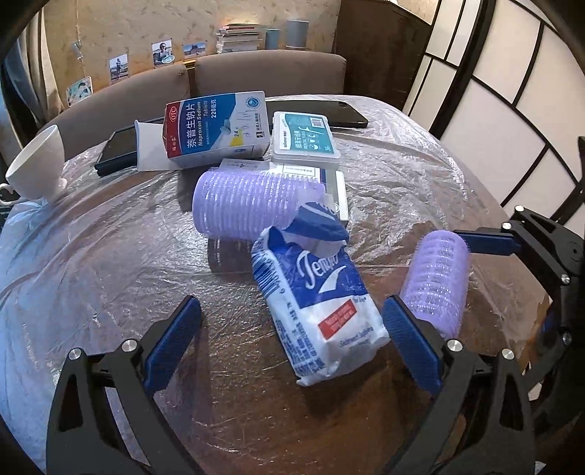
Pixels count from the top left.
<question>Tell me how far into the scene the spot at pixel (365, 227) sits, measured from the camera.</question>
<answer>15.5 cm</answer>
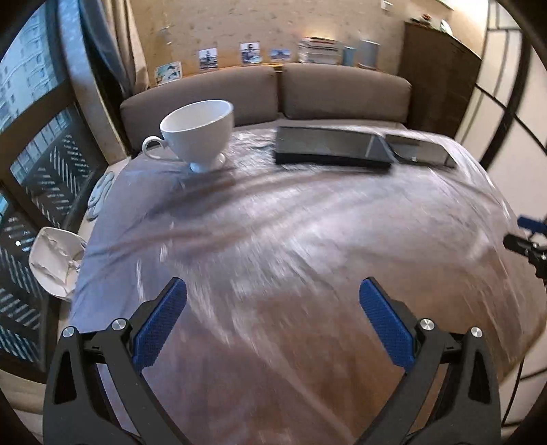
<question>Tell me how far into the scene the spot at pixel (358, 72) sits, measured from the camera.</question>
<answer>96.0 cm</answer>
